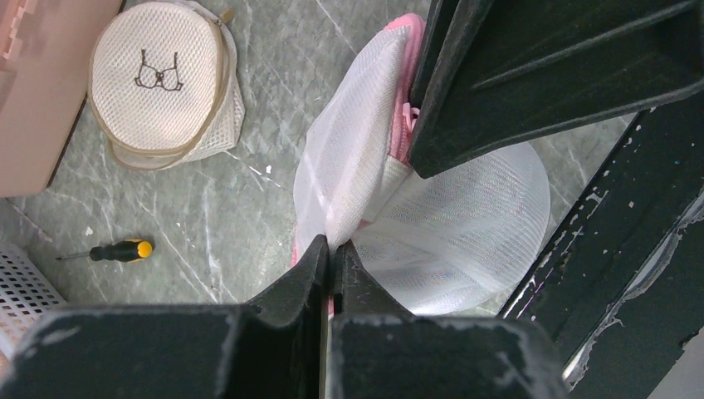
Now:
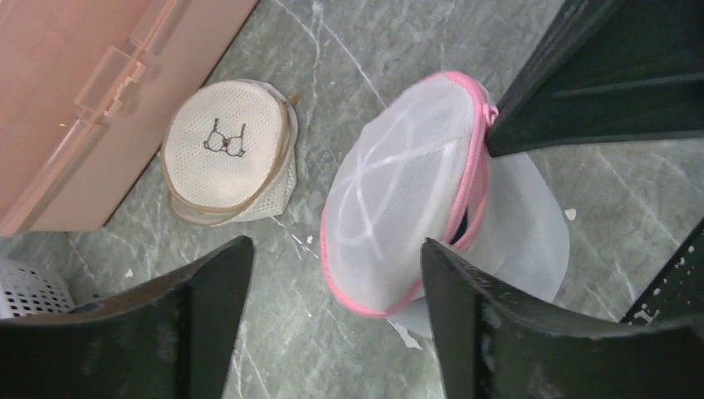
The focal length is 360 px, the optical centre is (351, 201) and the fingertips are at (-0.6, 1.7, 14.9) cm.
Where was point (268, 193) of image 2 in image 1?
[216, 126]
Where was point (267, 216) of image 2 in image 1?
[220, 151]
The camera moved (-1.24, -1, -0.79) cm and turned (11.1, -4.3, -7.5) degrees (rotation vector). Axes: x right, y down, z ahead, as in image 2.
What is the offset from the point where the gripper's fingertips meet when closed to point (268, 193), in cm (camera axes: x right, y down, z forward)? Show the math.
Same point in image 1: (216, 126)
Lens distortion: small, but the parallax is too slight for a reliable depth
Depth ≈ 36.8 cm
Right of the camera = (x − centre x) × depth ÷ focal length = (268 − 351) × 36.8 ÷ 360 = -8.5 cm
Down from the camera = (y − centre y) × depth ÷ focal length = (193 − 201) × 36.8 ÷ 360 = -0.8 cm
Offset = (right, down, depth) − fingertips = (-8.5, -0.8, 36.8) − (-0.6, 1.7, 14.9) = (-7.9, -2.5, 21.9) cm
Between the fingers? no
